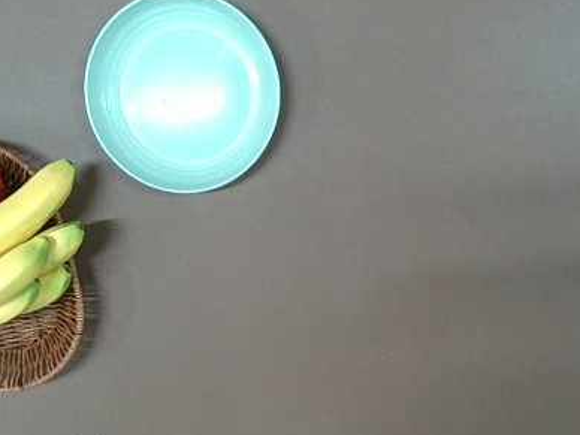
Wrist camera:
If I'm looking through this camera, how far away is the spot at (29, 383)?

64.3 centimeters

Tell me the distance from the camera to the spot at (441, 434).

65.3 centimeters

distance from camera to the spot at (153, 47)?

61.2 centimeters

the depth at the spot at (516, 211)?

61.4 centimeters

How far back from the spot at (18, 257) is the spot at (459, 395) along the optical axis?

8.6 centimeters

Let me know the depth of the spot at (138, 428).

67.8 centimeters

